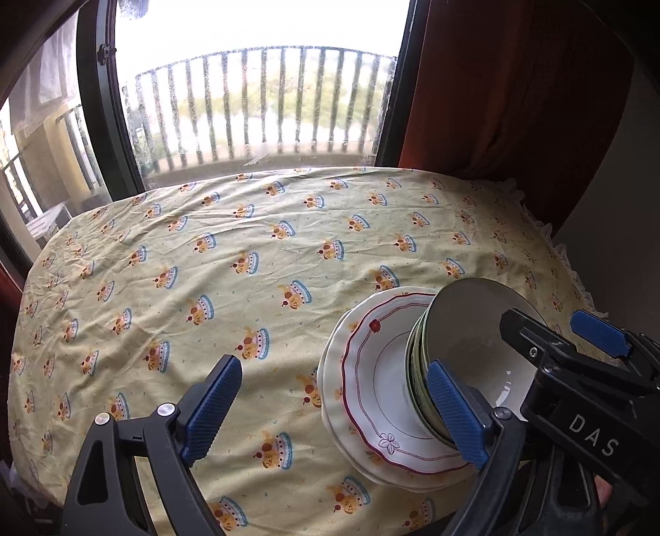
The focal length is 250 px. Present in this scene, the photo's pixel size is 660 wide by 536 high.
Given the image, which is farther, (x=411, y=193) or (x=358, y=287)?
(x=411, y=193)

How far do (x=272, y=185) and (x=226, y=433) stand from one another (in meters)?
0.396

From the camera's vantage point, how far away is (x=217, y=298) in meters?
0.284

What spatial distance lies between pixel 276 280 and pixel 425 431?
0.783 feet

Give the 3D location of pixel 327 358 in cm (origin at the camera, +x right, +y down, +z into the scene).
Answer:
(-0.4, 6.1, 21.6)

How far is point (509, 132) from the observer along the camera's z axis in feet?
1.239

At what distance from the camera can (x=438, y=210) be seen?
44.3 cm

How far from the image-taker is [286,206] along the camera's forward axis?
395mm

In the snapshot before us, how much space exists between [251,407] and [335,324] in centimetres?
12.7

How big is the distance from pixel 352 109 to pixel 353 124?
0.047 m

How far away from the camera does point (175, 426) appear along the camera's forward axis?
65mm

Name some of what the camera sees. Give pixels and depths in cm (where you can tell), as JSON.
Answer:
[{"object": "red curtain", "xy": [515, 83]}, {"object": "balcony railing", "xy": [264, 103], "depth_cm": 50.2}]

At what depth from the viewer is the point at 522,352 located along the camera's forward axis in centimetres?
9.3

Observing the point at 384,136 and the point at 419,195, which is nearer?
the point at 419,195

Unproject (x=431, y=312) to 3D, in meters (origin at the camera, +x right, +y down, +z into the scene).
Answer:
(0.062, 0.015, 0.151)

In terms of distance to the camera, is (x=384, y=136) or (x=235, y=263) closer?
(x=235, y=263)

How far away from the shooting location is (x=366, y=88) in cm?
50.9

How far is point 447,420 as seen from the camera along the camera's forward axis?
0.291ft
